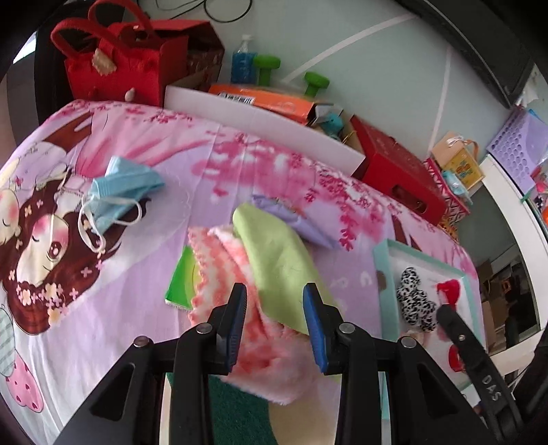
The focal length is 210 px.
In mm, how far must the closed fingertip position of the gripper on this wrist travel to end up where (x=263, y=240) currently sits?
40

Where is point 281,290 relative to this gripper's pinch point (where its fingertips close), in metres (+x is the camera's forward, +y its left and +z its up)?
(0.005, -0.006, -0.001)

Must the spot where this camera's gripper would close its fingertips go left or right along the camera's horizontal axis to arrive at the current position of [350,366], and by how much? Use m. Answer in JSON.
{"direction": "right", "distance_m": 0.026}

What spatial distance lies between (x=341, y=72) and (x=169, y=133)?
1.744 feet

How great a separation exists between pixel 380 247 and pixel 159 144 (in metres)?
0.334

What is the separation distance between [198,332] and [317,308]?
55 mm

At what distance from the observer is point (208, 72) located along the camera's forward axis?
0.423 meters

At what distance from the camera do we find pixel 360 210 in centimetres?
31.7

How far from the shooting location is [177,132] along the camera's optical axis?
0.266m

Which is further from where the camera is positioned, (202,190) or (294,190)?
(294,190)

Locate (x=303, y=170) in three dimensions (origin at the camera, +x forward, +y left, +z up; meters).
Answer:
(0.318, -0.047, 0.102)

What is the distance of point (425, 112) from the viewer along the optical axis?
48.4 centimetres

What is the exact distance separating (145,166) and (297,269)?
0.610 ft

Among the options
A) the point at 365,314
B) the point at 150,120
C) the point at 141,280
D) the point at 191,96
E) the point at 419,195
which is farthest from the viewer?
the point at 419,195

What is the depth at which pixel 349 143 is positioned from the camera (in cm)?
44.4

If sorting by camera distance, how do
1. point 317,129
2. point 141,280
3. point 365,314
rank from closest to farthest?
point 141,280 → point 365,314 → point 317,129

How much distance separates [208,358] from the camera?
64mm

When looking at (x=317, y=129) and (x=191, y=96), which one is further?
(x=317, y=129)

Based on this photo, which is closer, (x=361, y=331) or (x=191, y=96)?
(x=361, y=331)

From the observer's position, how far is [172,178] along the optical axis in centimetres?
21.7

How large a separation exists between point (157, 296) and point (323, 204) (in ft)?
0.774

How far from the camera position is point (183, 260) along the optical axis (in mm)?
150

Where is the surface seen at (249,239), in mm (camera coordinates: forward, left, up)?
(152, 17, -3)

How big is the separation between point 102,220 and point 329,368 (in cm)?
20.0

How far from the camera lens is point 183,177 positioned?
0.224m

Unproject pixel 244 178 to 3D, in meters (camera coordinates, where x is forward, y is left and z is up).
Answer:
(0.258, 0.036, 0.072)

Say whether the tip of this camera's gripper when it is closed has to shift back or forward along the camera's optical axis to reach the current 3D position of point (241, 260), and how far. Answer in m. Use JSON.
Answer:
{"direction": "forward", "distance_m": 0.020}
